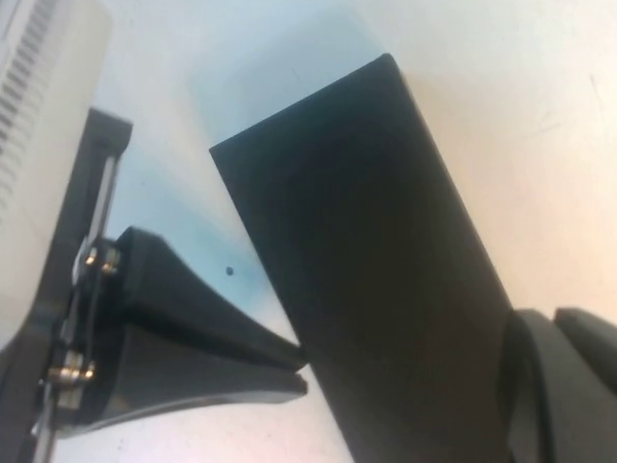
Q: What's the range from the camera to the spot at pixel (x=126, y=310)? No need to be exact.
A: 180 millimeters.
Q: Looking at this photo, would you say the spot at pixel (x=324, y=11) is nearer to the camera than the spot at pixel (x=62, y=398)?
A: No.
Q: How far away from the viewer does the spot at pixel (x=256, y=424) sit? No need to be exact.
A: 270 millimeters.
